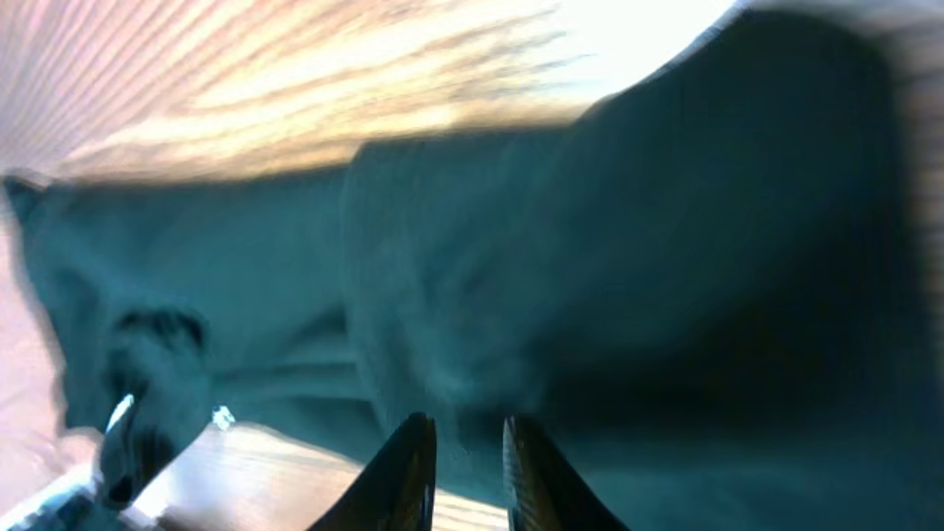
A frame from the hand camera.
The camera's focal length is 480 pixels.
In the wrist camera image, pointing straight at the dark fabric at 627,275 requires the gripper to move up.
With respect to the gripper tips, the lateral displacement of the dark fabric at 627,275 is 4.1 centimetres to the right.
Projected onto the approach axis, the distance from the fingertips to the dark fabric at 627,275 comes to 4.0 centimetres.
